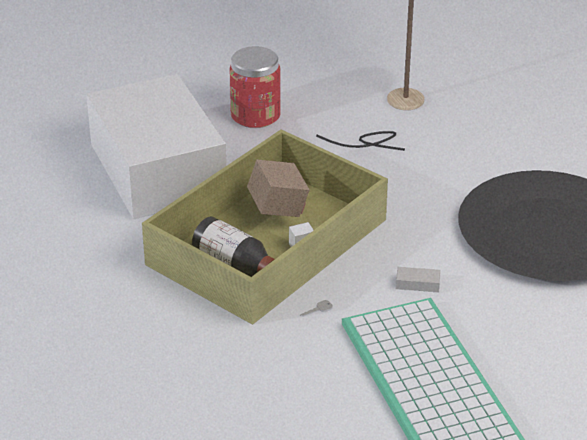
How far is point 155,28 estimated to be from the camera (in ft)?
8.534

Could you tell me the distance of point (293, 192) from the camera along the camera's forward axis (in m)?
2.092

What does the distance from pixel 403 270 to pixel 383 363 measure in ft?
0.618

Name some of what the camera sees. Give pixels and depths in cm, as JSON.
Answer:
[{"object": "bottle", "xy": [230, 246], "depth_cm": 202.7}]

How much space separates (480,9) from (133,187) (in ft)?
2.775

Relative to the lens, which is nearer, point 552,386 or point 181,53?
point 552,386

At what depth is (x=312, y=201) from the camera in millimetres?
2192

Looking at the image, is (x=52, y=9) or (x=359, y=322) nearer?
(x=359, y=322)

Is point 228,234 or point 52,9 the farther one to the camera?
point 52,9

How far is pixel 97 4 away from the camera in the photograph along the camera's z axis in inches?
105.11

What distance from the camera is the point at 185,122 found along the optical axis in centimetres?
219.3

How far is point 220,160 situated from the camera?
2164 millimetres

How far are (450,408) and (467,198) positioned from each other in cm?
44.0

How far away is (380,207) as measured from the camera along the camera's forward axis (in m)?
2.132

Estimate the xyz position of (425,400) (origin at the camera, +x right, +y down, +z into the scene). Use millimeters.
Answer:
(165, 225, 1839)

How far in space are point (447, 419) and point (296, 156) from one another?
557mm

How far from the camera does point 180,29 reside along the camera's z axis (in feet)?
8.527

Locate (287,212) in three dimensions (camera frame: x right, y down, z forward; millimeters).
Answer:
(-8, -11, 2110)
